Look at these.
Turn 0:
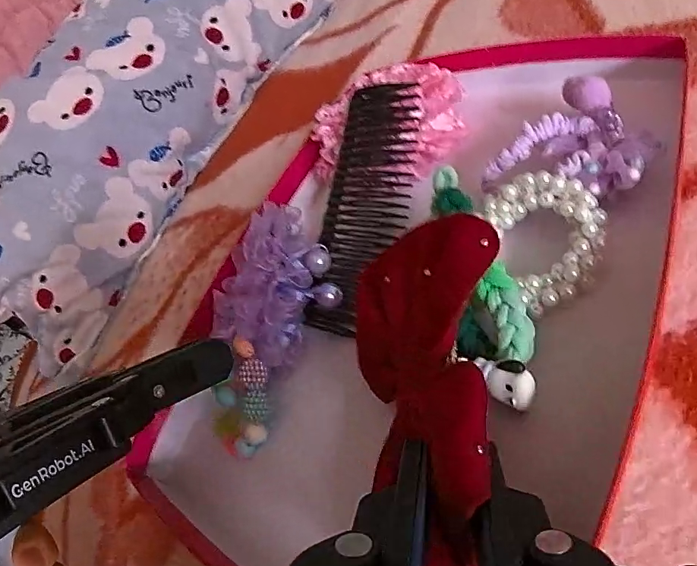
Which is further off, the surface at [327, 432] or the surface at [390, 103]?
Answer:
the surface at [390, 103]
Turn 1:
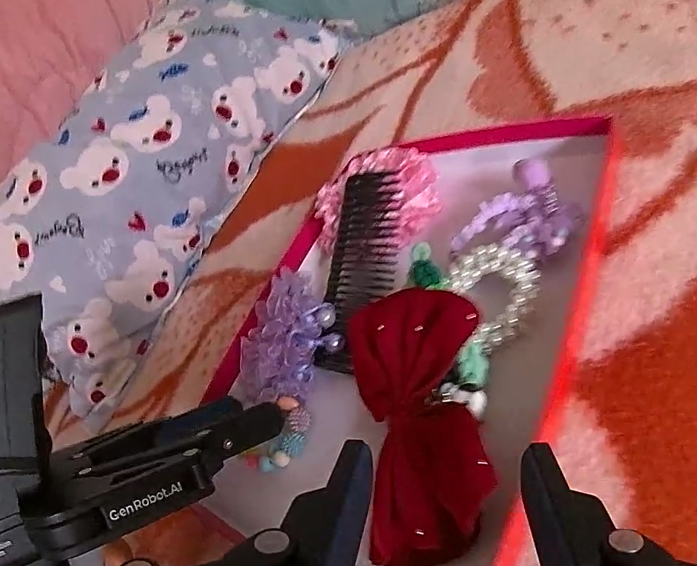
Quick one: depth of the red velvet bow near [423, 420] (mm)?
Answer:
about 185 mm
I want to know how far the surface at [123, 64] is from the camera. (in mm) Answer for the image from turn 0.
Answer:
about 361 mm
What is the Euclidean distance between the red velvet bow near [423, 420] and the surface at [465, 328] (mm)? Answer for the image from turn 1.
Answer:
about 43 mm
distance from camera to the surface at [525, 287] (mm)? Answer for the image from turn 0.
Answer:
about 154 mm
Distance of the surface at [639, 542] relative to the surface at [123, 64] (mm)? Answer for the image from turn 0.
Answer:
about 482 mm
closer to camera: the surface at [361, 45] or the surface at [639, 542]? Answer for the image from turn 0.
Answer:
the surface at [639, 542]
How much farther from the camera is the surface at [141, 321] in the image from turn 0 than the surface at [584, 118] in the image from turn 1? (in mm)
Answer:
102 mm
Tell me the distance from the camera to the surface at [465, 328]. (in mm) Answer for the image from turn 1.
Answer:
about 191 mm
